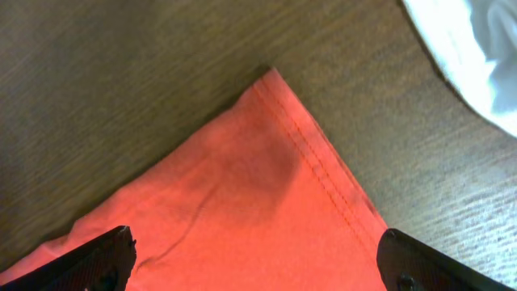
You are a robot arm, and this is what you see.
### Which side of the white garment located at (467,27) would you tap to send it away from the middle of the picture, right or left?
left

### Where should a robot be, left or right of the white garment located at (467,27), to push it away from the side edge of the picture it's nearest?
right

